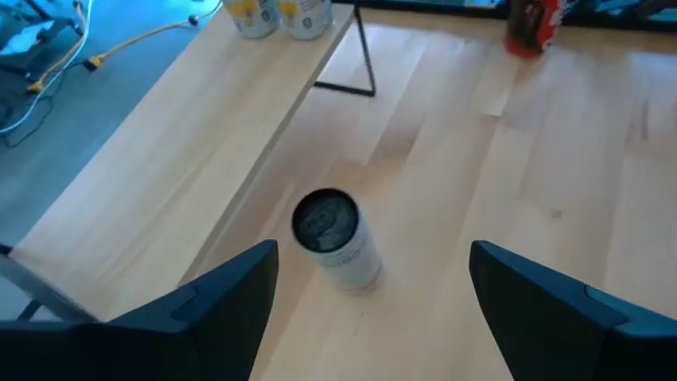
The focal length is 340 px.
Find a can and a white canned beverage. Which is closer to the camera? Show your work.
Can: at (330, 229), depth ≈ 25.8 cm
White canned beverage: at (255, 25), depth ≈ 39.4 cm
Depths: 25.8 < 39.4
Closer: can
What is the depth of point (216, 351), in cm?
6.8
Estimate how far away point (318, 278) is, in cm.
40.3
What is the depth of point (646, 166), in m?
0.378
